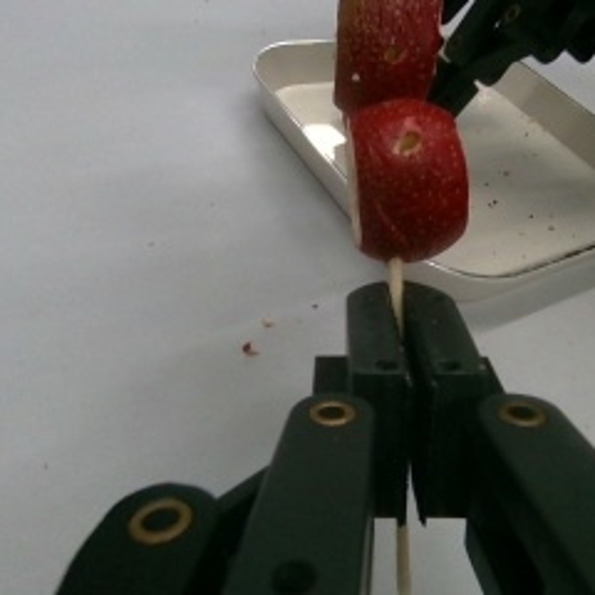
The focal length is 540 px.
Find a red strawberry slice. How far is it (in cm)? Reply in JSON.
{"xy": [407, 164], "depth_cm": 8.7}
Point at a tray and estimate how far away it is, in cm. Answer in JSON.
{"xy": [571, 192], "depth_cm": 23.5}
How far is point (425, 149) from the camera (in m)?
0.09
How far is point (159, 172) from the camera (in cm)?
18.9
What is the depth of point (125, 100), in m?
0.21
